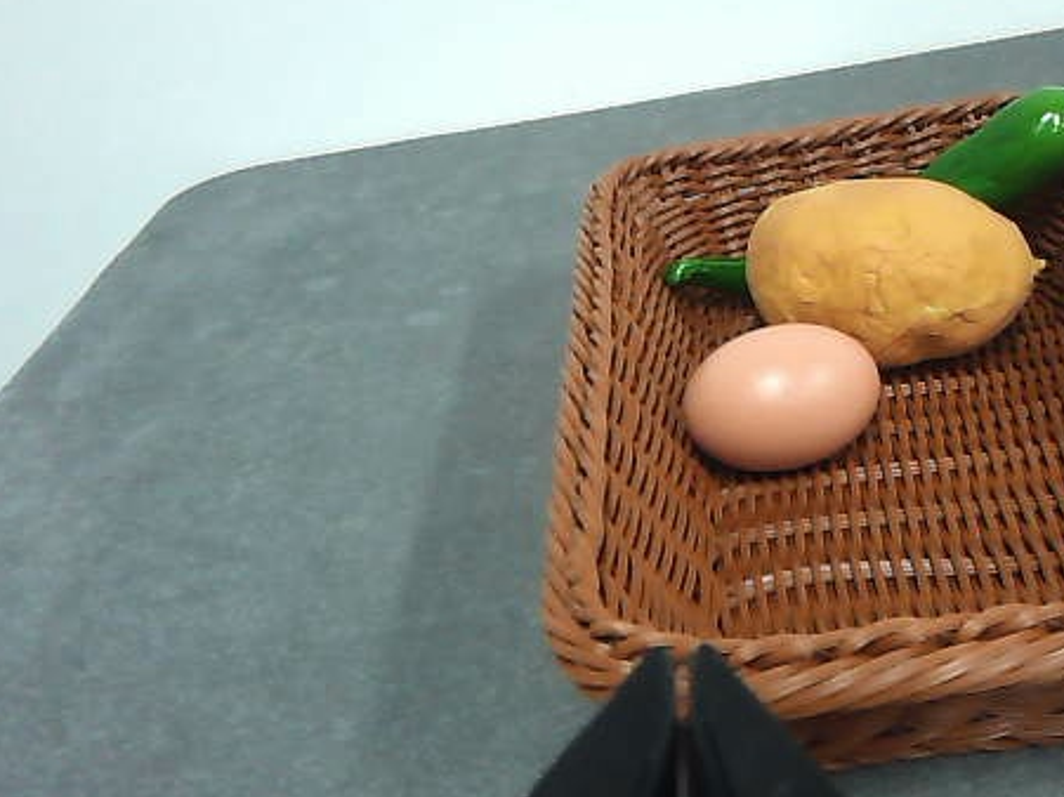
width across the egg at <782, 397> - 59 millimetres
the lumpy orange fruit at <892, 267> depth - 334 millimetres
farther of the green pepper at <1022, 142> and the egg at <782, 397> - the green pepper
